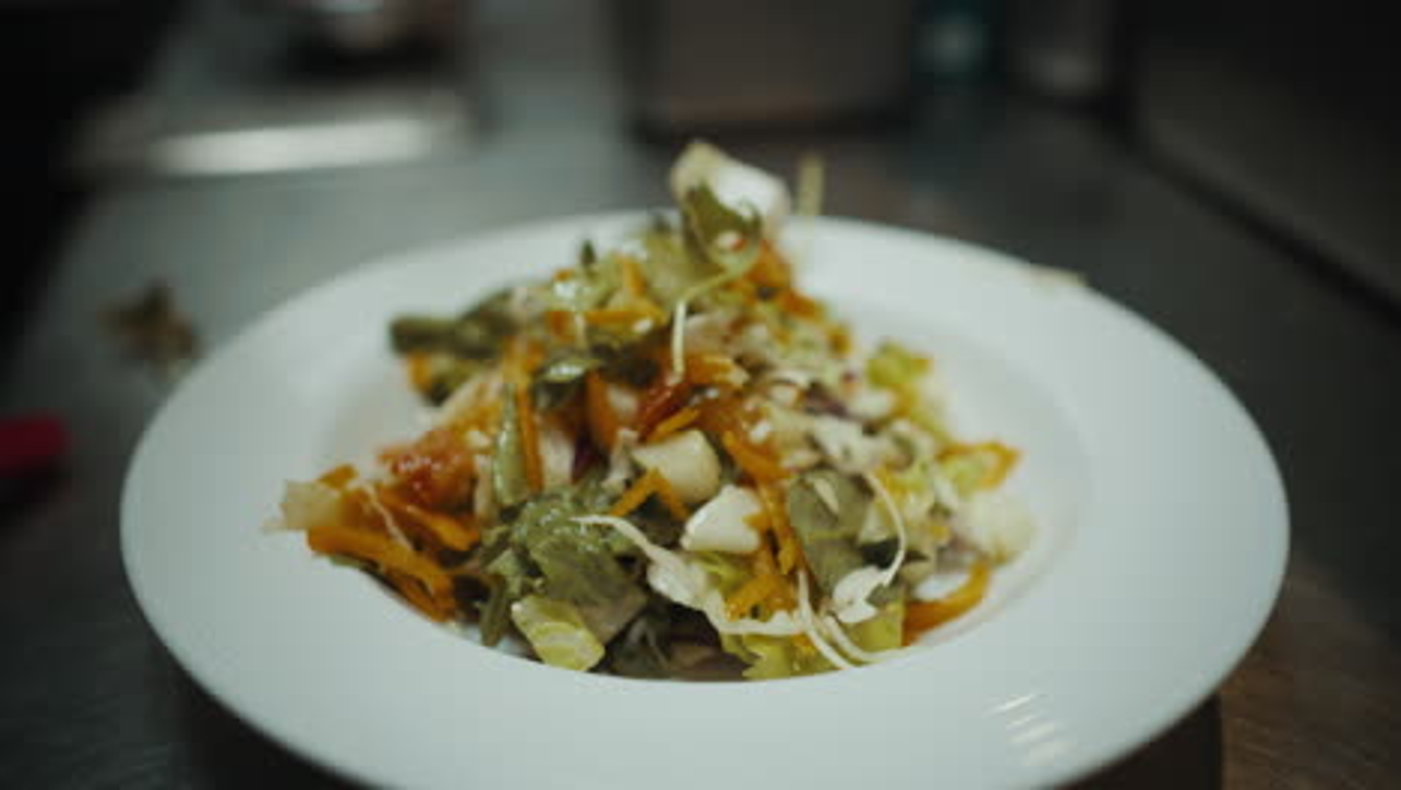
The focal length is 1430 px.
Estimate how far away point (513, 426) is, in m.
0.326
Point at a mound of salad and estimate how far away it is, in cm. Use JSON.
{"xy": [672, 462], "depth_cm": 31.4}
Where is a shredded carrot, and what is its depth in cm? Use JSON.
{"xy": [378, 555], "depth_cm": 30.6}
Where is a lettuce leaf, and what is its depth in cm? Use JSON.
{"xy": [827, 525], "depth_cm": 31.2}
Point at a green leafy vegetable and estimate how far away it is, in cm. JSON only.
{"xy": [459, 330], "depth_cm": 38.8}
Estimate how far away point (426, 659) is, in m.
0.272
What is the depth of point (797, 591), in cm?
31.1
